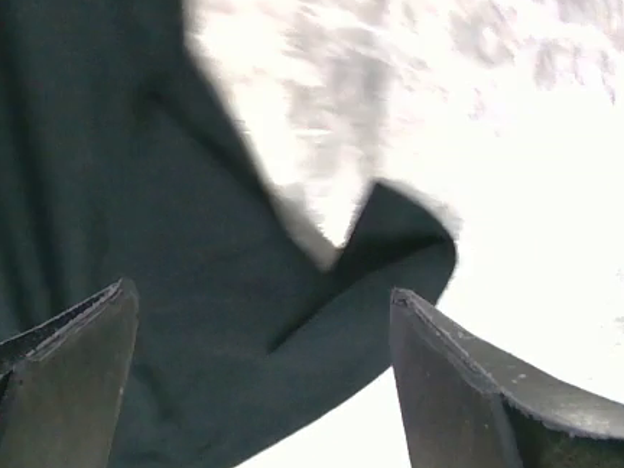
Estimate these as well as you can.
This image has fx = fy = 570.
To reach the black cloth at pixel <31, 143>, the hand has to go left.
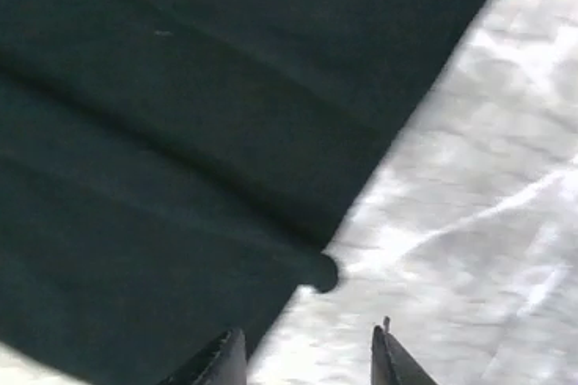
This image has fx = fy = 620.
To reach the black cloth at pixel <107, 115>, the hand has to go left.
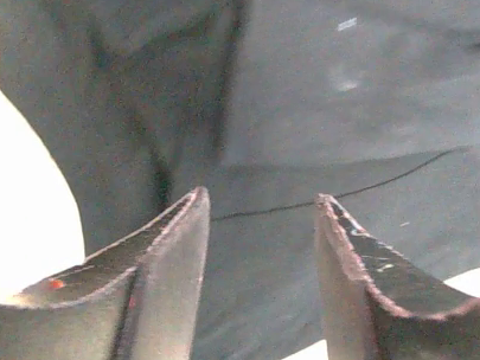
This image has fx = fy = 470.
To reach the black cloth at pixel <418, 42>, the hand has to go right.
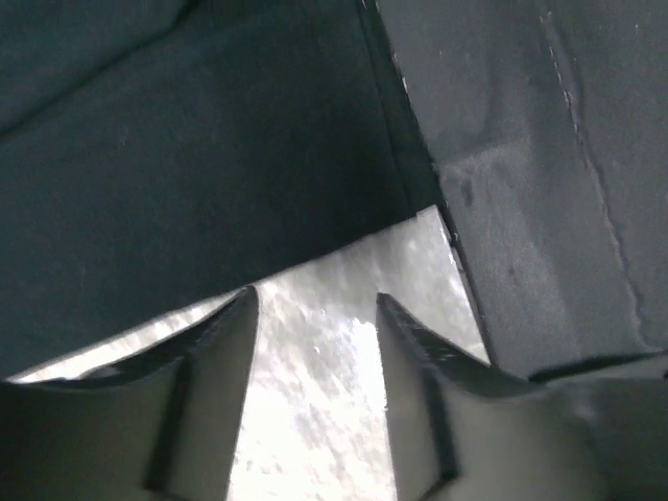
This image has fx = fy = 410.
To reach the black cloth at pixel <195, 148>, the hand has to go left.
